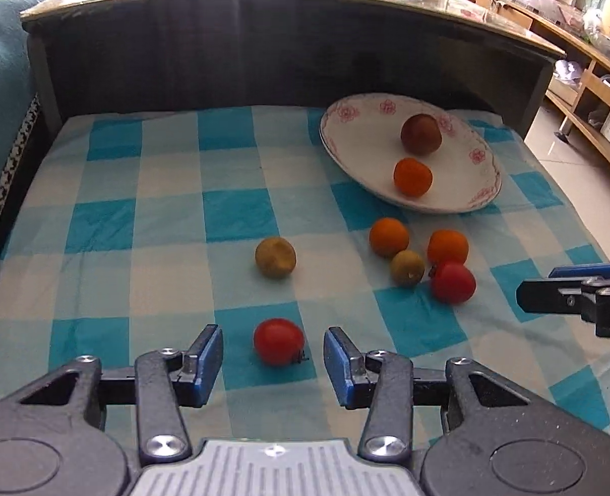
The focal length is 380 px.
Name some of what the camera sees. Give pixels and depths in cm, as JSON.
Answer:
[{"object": "orange", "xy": [412, 177], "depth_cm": 30.5}, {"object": "dark brown fruit", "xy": [420, 134], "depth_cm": 34.4}, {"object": "white flowered plate", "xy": [463, 195], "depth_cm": 33.0}]

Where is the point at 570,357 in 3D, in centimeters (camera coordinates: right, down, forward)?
(21.8, 8.8, 23.9)

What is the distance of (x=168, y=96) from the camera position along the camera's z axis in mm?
347

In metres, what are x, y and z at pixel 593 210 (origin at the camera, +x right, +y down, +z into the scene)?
(0.881, -0.110, 0.887)

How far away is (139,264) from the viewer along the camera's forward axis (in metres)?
0.248

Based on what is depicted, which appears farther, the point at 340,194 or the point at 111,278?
the point at 340,194

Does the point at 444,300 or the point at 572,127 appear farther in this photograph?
the point at 572,127

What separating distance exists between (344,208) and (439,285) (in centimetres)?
10.5

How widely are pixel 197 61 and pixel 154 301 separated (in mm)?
237

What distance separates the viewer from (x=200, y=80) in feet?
1.121

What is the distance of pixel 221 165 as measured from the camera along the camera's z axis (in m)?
0.327

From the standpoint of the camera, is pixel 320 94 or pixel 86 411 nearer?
pixel 86 411

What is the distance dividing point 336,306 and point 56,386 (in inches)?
7.78

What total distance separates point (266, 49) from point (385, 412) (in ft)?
1.137

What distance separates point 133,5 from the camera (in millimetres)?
256

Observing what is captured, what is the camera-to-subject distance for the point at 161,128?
1.101 feet

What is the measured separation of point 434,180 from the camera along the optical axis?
34.5 cm

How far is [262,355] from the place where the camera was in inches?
8.21
